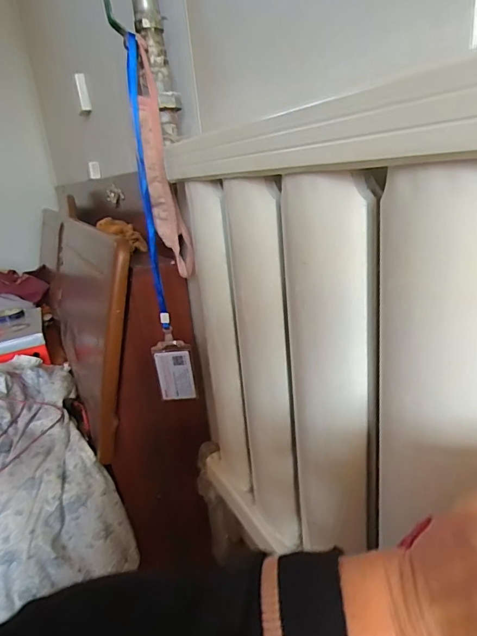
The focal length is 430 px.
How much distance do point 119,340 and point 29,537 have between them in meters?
0.329

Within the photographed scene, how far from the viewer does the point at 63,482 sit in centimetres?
72.3

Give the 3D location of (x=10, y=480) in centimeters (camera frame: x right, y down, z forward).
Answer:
(-36.8, 26.2, 70.1)

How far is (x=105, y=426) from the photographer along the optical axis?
73.2 centimetres

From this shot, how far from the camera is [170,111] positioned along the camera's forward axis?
0.565 meters

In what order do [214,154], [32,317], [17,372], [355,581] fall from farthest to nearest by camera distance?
[32,317], [17,372], [214,154], [355,581]

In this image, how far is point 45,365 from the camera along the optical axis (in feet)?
3.934

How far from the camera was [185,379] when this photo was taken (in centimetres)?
69.4

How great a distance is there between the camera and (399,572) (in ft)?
0.648

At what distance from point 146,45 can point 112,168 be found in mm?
765

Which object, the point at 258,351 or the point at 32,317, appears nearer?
the point at 258,351

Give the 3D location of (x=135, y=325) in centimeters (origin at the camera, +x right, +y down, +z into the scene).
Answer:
(-17.2, 1.2, 72.4)

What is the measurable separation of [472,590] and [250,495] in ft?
1.500

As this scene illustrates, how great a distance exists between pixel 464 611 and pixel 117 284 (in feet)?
1.976

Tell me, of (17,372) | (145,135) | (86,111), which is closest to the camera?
(145,135)

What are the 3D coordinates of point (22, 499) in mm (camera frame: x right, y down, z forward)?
(-336, 282, 675)

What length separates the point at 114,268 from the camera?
26.61 inches

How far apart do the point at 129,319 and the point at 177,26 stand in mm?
421

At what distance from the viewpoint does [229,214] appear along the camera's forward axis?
45.9cm

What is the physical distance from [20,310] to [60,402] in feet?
1.913

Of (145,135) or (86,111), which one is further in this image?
(86,111)

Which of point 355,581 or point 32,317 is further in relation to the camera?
point 32,317

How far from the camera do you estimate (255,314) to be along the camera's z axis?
0.459 metres
